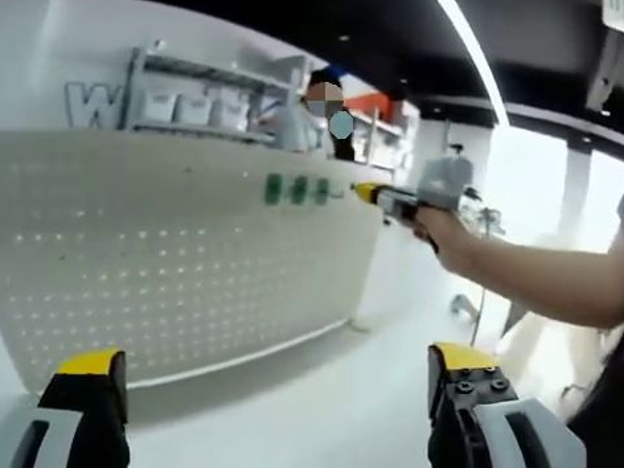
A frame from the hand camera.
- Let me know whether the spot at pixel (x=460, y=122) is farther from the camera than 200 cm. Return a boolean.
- true
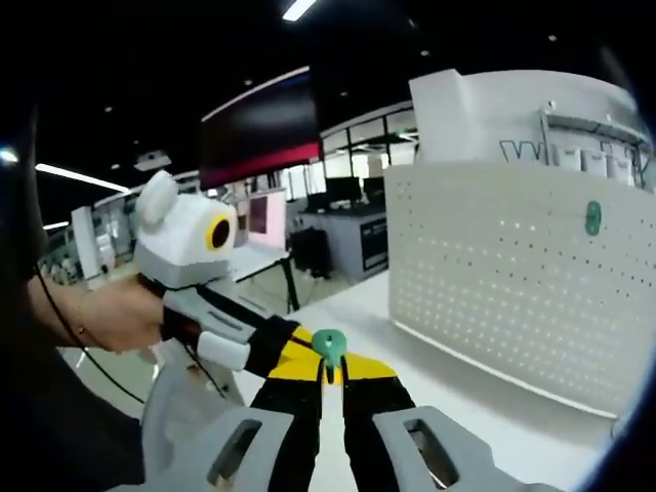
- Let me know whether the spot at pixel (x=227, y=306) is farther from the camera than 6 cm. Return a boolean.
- true
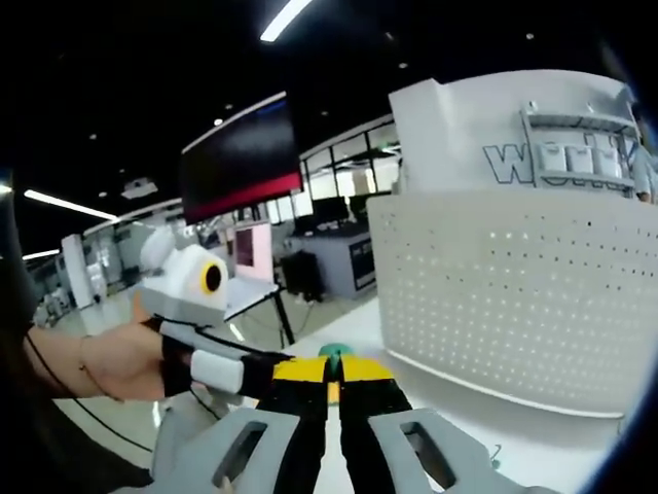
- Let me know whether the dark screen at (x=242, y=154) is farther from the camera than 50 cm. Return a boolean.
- true
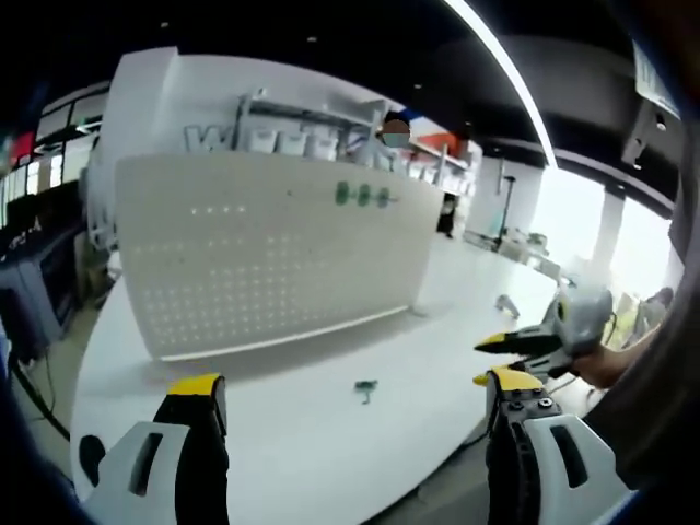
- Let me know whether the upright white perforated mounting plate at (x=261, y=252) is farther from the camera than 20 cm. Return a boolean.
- true
